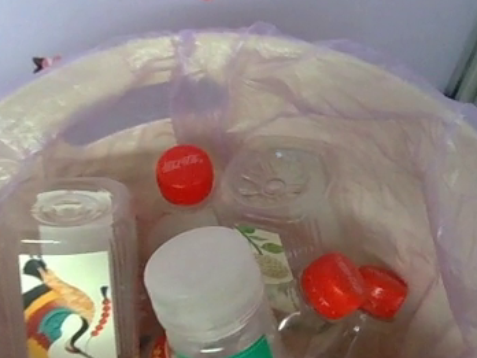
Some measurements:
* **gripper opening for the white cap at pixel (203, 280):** 0.038 meters
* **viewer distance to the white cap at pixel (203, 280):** 0.180 meters
